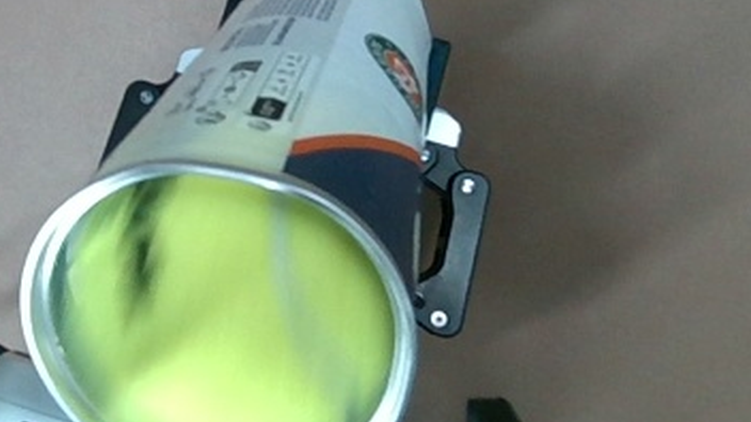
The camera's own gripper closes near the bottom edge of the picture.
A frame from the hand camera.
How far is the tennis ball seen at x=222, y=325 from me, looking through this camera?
6.7 inches

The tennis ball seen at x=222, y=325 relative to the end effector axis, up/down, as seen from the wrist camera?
Up: 0.6 inches

